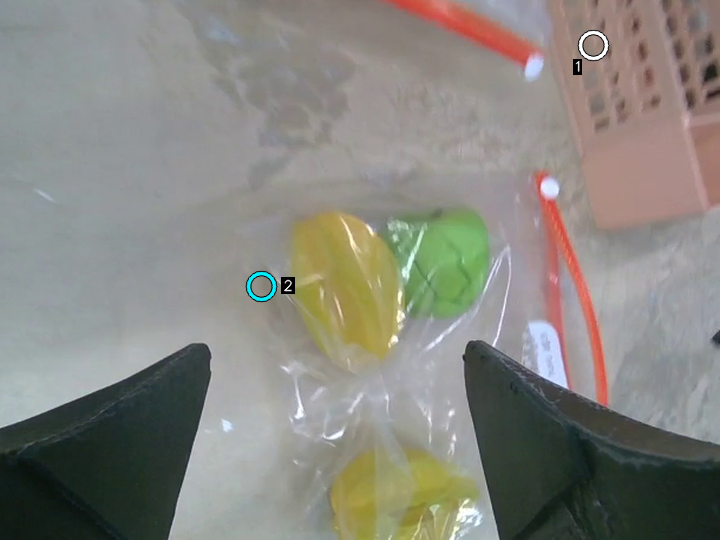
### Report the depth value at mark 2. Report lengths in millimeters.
277 mm

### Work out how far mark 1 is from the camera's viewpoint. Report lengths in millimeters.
356 mm

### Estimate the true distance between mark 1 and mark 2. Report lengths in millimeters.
314 mm

